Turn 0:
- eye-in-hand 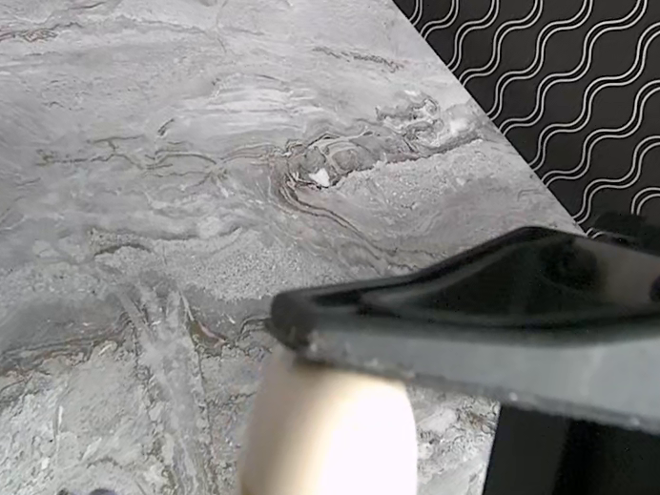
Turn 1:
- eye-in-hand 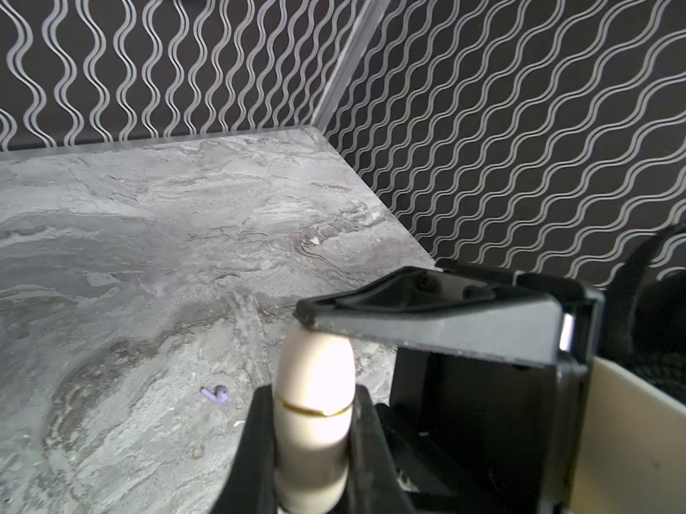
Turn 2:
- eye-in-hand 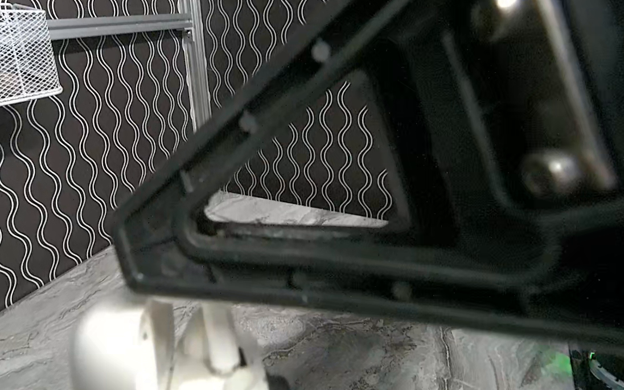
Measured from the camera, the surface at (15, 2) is 20.5 inches away.
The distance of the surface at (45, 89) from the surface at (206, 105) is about 20.1 inches.
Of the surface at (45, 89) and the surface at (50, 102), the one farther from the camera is the surface at (50, 102).
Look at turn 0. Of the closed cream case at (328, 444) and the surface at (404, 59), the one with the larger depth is the surface at (404, 59).
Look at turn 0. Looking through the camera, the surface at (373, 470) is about 3.1 inches away.
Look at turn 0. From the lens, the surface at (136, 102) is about 20.5 inches away.
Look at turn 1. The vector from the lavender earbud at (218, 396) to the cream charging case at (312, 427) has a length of 13.4 inches.
